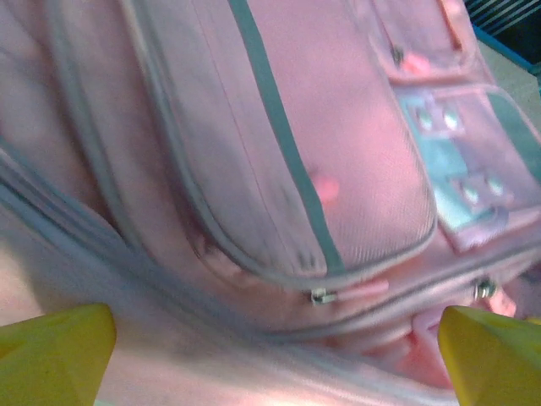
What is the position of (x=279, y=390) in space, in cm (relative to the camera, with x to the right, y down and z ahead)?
(0.3, 6.7, 11.7)

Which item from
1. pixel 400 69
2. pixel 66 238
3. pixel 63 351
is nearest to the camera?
pixel 63 351

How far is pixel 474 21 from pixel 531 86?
0.552ft

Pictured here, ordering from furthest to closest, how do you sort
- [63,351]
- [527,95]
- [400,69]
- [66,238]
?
[527,95], [400,69], [66,238], [63,351]

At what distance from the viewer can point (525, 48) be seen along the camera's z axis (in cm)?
56.4

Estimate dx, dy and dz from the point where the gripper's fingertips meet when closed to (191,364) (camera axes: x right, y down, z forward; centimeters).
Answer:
(-2.7, 1.9, 1.5)

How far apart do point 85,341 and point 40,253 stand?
3.3 centimetres

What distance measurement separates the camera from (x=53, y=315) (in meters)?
0.082

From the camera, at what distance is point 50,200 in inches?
3.94

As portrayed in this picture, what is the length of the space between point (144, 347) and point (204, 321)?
20mm

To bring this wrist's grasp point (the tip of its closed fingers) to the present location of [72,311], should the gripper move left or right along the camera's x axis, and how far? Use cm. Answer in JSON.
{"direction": "left", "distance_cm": 5.2}

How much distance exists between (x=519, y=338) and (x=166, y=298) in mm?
93

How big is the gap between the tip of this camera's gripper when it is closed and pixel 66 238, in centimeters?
6.7

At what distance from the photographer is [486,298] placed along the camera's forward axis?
0.186m

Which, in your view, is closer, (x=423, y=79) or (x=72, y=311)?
(x=72, y=311)

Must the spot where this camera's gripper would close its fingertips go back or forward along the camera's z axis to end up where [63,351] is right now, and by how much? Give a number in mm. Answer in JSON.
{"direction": "back", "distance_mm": 20}

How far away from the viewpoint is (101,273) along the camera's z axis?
10.0 centimetres

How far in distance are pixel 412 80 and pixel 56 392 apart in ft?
0.873

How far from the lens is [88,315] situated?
83mm

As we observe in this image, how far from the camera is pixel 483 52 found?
485 millimetres

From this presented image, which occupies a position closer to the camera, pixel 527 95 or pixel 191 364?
pixel 191 364

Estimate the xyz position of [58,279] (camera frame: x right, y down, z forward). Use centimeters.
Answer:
(-6.3, 2.3, 9.7)

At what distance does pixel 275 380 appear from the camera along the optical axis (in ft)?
0.381

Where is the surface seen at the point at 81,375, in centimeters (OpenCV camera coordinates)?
(-4.6, 4.2, 8.0)

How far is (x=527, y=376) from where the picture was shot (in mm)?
62
